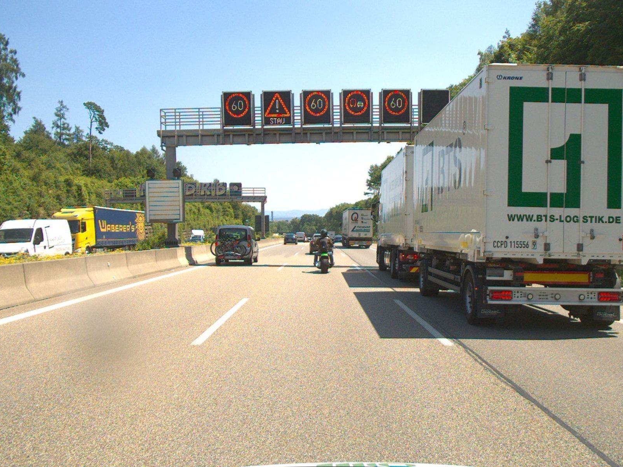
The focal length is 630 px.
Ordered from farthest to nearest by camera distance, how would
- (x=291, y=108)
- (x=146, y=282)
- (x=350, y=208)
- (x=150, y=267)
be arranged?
(x=350, y=208) > (x=291, y=108) > (x=150, y=267) > (x=146, y=282)

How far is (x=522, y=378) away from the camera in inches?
265

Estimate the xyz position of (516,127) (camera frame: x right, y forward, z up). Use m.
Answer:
(2.97, 9.01, 1.47)

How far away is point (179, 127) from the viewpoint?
3121 cm

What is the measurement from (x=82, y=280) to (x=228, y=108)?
15457mm

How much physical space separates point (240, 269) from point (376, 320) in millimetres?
16257

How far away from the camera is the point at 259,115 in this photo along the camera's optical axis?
1202 inches

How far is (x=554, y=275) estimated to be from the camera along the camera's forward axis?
30.5 feet

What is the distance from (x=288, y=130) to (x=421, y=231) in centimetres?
1585

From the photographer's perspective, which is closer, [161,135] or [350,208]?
[161,135]

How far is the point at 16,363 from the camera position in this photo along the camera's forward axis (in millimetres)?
7452

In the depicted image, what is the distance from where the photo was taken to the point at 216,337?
944 centimetres

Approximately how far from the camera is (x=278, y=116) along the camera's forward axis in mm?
30258

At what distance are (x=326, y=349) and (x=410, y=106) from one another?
75.9ft

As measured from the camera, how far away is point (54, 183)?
74.1 metres

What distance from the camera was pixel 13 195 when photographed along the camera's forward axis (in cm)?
6288

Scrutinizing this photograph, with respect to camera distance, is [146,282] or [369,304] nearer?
[369,304]

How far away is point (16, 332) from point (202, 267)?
723 inches

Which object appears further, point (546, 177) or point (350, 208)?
point (350, 208)

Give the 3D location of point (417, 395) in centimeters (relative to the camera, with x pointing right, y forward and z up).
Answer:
(100, 592, -146)

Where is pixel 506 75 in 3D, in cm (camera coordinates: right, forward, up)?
(283, 902, 219)

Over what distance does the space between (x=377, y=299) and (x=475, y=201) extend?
5.22 meters

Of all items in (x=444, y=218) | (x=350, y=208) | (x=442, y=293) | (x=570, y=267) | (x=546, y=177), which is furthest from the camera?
(x=350, y=208)
